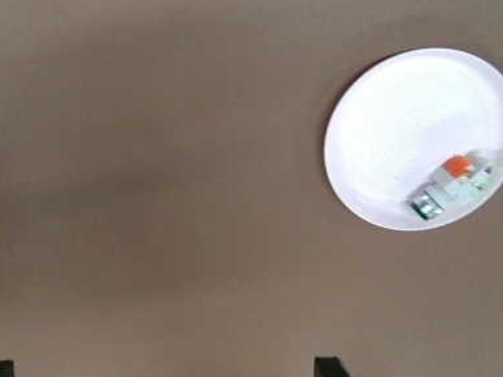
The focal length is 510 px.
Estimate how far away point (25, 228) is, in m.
0.57
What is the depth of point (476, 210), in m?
0.53
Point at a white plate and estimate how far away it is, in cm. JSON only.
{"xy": [426, 106], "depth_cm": 48.8}
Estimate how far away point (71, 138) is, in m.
0.52
